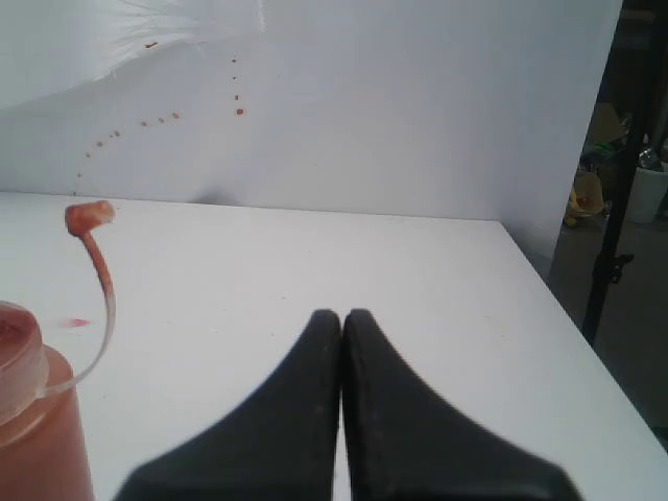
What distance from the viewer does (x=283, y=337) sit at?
468mm

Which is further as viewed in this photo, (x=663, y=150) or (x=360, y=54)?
(x=663, y=150)

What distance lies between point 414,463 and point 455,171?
0.67 metres

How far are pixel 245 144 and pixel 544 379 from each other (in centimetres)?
45.8

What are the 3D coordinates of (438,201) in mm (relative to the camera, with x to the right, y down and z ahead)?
(149, -39, 721)

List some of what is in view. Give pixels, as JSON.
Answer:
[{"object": "bottle", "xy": [36, 434]}]

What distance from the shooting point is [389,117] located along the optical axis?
2.179 ft

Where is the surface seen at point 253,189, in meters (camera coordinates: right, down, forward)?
(-0.112, -0.056, 0.723)

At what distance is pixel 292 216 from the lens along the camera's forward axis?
2.349ft

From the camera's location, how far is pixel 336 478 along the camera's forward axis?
1.106 ft

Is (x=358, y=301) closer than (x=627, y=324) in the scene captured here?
Yes

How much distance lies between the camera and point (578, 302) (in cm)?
189.9

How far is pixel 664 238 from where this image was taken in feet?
8.10

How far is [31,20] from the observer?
557 millimetres

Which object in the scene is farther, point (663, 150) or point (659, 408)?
point (663, 150)

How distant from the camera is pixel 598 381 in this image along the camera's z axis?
0.44 metres

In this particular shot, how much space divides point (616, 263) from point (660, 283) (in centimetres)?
159.4

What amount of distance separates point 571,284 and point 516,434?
5.957 feet
